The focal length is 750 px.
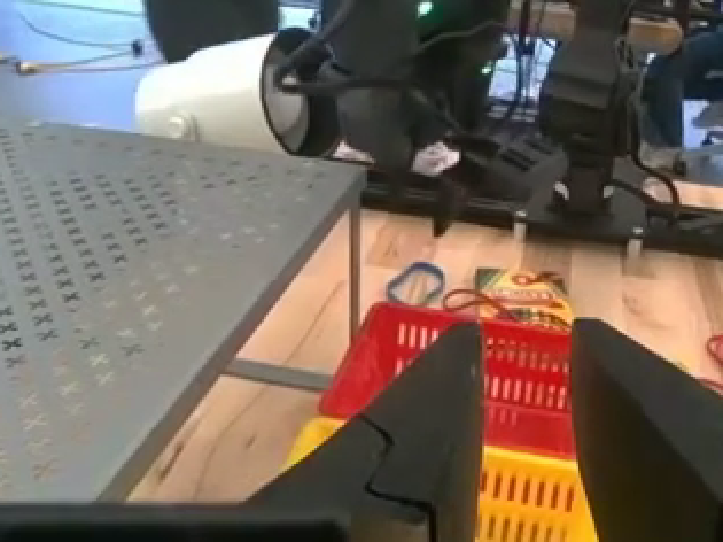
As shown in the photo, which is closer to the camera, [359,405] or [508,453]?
[508,453]

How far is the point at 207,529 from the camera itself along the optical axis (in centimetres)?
3.7

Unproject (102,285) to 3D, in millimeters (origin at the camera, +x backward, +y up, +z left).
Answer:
(-305, -5, 99)

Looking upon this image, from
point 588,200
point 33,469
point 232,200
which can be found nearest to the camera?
point 33,469

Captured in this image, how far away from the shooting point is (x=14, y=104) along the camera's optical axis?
3.43 meters

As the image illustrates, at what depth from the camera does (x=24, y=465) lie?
0.22 meters

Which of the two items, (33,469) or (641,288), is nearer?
(33,469)

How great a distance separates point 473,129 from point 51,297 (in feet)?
0.91

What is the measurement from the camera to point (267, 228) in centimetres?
34.8

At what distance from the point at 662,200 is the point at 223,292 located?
0.54m

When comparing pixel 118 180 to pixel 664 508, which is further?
pixel 118 180

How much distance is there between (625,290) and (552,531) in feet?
0.95

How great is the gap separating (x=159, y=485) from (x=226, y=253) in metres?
0.16

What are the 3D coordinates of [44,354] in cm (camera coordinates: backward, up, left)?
(-26.6, -2.7, 10.4)

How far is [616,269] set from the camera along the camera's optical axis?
0.63 m

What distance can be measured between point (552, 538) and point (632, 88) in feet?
1.31

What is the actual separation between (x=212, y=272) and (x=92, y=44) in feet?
13.82

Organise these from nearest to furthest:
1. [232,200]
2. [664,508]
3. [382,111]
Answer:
[664,508] → [232,200] → [382,111]

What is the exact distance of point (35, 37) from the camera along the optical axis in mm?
4173

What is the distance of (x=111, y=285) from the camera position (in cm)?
30.5

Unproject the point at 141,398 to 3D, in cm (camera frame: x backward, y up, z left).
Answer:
(-24.6, -3.9, 6.7)

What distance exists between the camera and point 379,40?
1.250ft

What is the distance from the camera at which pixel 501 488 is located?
1.186ft
